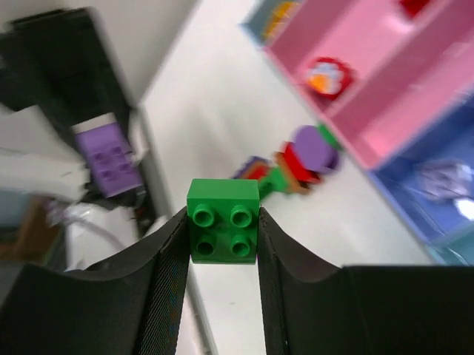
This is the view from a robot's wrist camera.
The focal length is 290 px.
Does the green brick at (223, 206) need to move down or up in the image so that it reaches the purple brick at (106, 149)?
A: down
B: up
Answer:
B: up
Is the green brick at (223, 206) narrower than a width of 60 mm?
A: No
B: Yes
Answer:
B: Yes
Is the green brick at (223, 206) sitting left or right of the purple brick at (106, 149) in the photo?
A: left
B: right
Answer:
B: right
Would a 85 mm gap between the fingers be wide enough for the purple brick at (106, 149)?
A: No
B: Yes
Answer:
B: Yes
does moving the green brick at (223, 206) to the purple brick at (106, 149) mean bringing it closer to the camera or farther from the camera?
A: farther
B: closer
Answer:
A: farther
